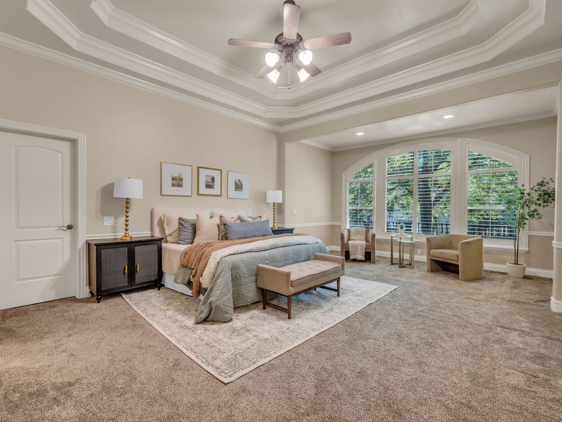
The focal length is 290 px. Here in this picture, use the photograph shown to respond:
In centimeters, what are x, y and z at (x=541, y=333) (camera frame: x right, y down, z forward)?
(239, 113, 266)

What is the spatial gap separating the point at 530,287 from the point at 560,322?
159 cm

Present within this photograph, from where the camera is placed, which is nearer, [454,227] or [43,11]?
[43,11]

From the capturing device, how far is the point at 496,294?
12.8 ft

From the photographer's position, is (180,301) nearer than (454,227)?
Yes

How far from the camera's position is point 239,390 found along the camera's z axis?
70.1 inches

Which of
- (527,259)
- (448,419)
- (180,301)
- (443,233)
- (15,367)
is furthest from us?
(443,233)

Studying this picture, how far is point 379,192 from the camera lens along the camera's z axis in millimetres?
6926

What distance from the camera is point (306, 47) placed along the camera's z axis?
3.06 metres

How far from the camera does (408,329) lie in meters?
2.74

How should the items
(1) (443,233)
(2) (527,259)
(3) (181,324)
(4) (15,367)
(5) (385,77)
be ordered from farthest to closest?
(1) (443,233) → (2) (527,259) → (5) (385,77) → (3) (181,324) → (4) (15,367)

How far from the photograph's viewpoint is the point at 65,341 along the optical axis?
2.40 m

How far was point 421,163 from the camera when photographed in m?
6.35

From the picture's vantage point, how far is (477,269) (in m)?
4.72

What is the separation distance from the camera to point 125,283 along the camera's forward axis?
3539 mm

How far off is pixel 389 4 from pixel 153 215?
12.9ft

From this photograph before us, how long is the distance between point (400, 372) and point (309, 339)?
29.8 inches

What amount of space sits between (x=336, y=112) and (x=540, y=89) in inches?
109

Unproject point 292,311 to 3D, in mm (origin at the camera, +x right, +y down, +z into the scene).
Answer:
(119, 1090, 3120)

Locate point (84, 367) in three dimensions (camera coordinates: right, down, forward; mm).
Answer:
(-1409, 1116, 2023)

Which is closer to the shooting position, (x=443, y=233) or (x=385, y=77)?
(x=385, y=77)

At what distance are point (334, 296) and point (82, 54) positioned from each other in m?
4.25

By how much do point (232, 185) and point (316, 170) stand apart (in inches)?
107
